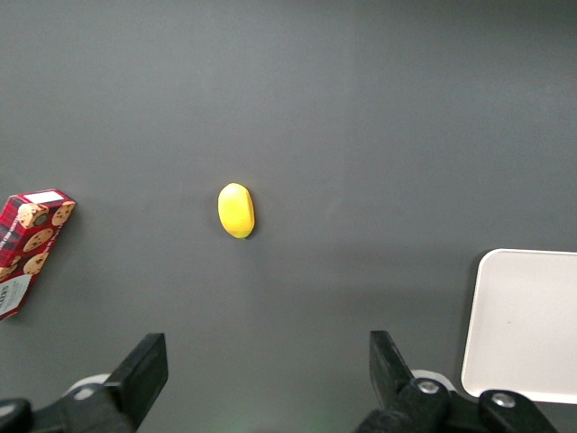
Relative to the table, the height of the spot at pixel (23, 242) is 0.076m.
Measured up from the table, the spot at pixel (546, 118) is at 0.000m.
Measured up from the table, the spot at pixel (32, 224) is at 0.078m.
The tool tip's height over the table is 0.404m.
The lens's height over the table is 0.554m.
